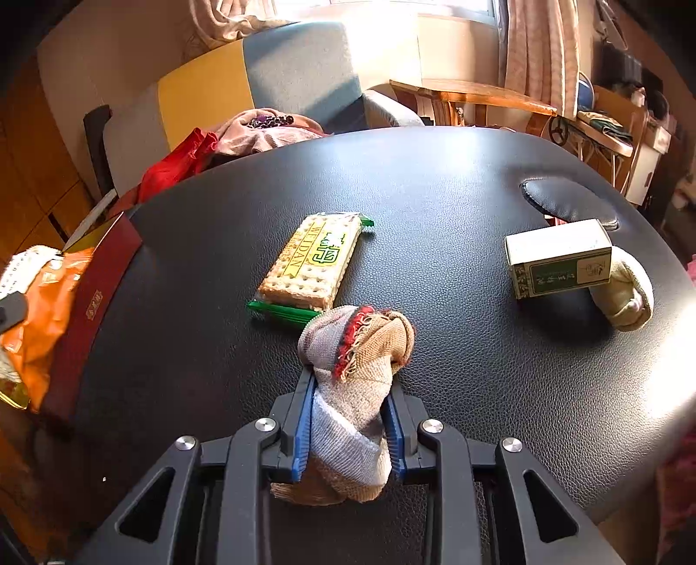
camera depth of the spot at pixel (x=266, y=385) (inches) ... 5.6
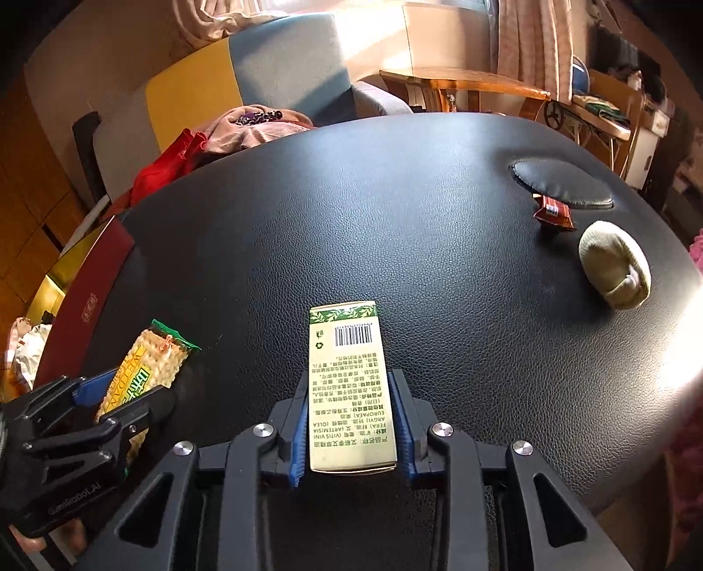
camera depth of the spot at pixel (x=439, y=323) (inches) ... 5.7
